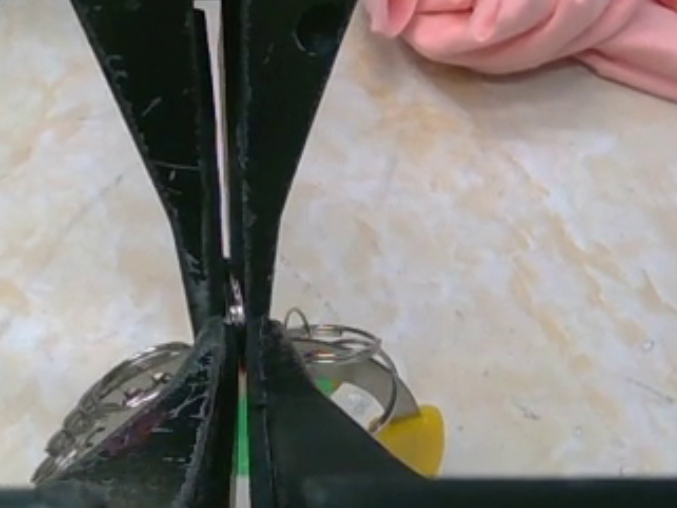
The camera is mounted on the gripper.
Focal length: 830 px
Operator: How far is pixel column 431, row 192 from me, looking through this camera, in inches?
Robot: 15.2 inches
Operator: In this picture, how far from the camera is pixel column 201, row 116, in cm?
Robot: 13.0 centimeters
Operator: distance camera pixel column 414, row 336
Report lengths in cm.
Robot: 33.5 centimeters
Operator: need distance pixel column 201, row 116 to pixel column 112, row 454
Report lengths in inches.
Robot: 2.4 inches
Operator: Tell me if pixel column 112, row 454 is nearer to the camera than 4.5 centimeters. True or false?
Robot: false
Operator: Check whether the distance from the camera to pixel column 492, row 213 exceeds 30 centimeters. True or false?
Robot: true
